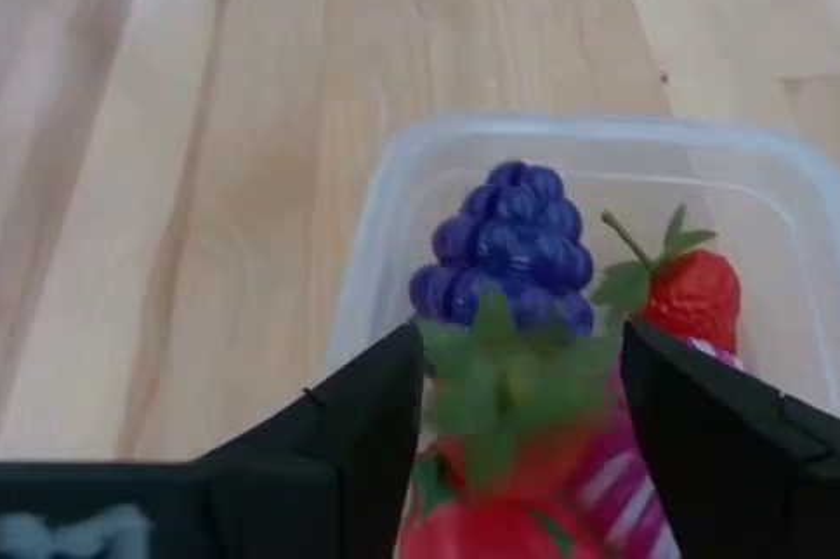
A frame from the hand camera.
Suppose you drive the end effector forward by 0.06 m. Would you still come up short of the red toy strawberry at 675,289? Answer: No.
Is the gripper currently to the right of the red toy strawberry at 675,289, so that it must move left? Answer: No.
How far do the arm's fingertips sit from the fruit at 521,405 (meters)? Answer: Roughly 0.011 m.
